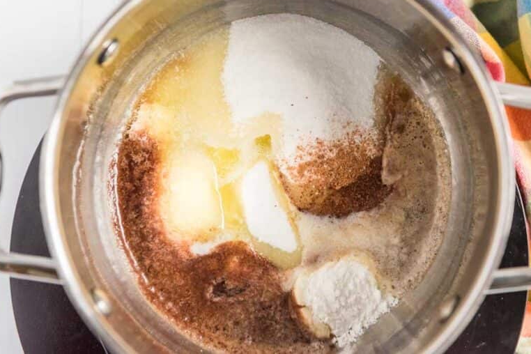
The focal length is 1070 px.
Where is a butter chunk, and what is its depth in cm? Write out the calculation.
Location: (191, 197)
Edges: (187, 152), (196, 238)
Apparent span = sqrt((196 - 187)**2 + (238 - 152)**2) = 86 px
Real span ~ 4.8 cm
Distance = focal length * real span / apparent span = 1070 * 4.8 / 86 = 59.7 cm
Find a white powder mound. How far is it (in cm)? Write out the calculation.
Location: (299, 77)
Edges: (228, 51), (372, 104)
Apparent span = sqrt((372 - 228)**2 + (104 - 51)**2) = 153 px
Real span ~ 8.5 cm
Distance = focal length * real span / apparent span = 1070 * 8.5 / 153 = 59.4 cm
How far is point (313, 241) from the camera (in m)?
0.590
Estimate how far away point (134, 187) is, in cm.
59.7
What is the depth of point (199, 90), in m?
0.594
